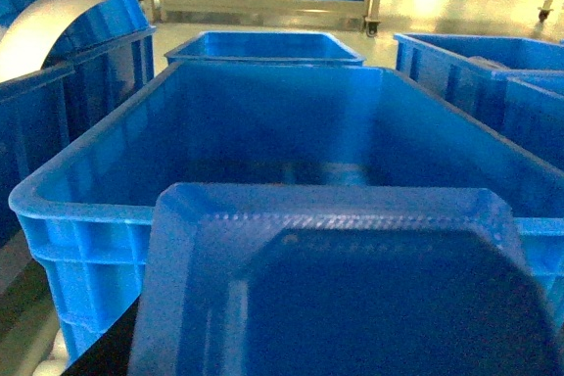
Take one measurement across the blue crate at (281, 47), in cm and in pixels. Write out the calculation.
Real size ≈ 31.5 cm
Edges: (177, 47), (350, 48)
Apparent size = √((350 - 177)² + (48 - 47)²) = 173 px
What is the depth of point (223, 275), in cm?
7.3
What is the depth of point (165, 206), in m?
0.097
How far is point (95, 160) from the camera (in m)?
0.269
